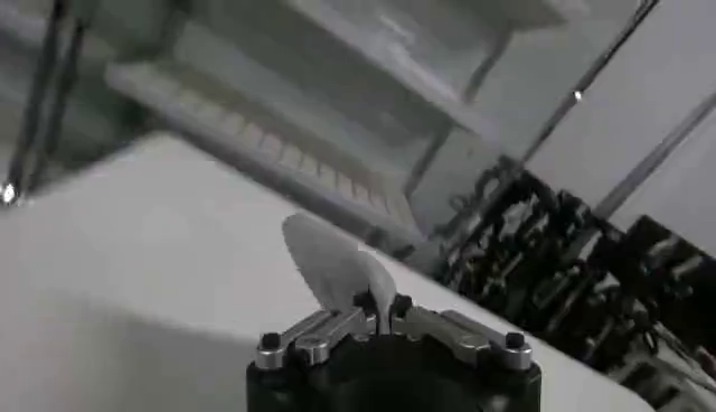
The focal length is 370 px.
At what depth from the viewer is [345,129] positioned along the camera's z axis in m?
1.32

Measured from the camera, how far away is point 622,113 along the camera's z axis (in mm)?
1677

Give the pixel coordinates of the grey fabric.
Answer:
(337, 267)

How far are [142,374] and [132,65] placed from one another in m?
0.89

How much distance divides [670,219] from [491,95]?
1.31m

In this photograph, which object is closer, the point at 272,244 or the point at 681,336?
the point at 272,244

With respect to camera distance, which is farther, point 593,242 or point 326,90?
point 593,242

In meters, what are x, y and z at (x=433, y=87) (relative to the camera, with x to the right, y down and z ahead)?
(0.189, -0.314, 0.941)

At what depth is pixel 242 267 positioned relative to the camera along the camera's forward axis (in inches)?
16.88

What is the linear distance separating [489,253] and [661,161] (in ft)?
4.27

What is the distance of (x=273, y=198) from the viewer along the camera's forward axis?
0.61 meters

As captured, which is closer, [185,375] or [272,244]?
[185,375]

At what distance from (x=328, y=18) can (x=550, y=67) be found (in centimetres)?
110.3

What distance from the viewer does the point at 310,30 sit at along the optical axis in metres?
1.17

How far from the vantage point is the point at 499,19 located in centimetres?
122.7

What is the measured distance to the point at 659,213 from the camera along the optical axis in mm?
1938

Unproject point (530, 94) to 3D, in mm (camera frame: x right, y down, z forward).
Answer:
(731, -495, 1565)

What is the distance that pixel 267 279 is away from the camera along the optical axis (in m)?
0.44
